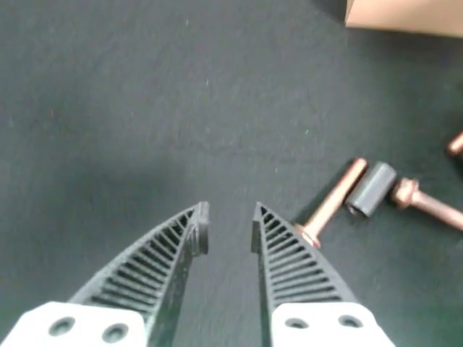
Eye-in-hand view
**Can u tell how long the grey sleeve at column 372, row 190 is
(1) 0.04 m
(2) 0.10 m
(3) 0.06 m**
1

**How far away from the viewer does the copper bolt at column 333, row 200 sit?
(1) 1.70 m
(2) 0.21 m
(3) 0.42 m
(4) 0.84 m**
2

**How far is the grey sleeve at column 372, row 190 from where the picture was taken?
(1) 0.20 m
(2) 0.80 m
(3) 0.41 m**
1

